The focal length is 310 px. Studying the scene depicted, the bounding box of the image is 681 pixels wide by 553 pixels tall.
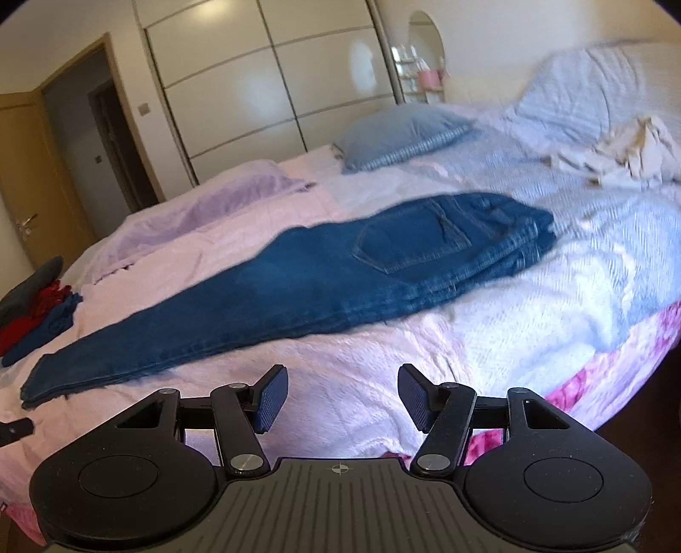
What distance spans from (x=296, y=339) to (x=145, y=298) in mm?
482

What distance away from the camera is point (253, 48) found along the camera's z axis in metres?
1.603

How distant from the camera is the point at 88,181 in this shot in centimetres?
210.7

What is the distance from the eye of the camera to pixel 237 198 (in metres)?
0.898

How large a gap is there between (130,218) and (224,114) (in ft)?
4.104

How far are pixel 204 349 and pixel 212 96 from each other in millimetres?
2095

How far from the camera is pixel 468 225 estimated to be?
38.4cm

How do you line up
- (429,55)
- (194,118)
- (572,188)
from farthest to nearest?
(194,118) > (429,55) > (572,188)

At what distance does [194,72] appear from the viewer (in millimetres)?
1617

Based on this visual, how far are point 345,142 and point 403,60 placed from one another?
120.9cm

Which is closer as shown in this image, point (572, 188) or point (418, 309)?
point (418, 309)

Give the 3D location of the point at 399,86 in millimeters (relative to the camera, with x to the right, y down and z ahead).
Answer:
(411, -1368, 1721)

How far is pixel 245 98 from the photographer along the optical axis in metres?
1.767

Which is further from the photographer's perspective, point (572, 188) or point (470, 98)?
point (470, 98)

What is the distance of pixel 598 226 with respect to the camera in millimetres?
317

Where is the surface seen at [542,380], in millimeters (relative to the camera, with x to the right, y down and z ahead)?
(224, 90, 283)

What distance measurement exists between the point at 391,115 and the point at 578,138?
0.581 meters

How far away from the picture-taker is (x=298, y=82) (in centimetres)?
175.8

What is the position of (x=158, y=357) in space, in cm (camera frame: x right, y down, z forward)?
(-21.3, 7.3, 33.8)

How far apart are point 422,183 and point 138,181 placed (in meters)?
2.596

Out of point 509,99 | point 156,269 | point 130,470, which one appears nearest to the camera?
point 130,470

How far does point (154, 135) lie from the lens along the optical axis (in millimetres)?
1725

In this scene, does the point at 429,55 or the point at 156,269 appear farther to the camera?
the point at 429,55
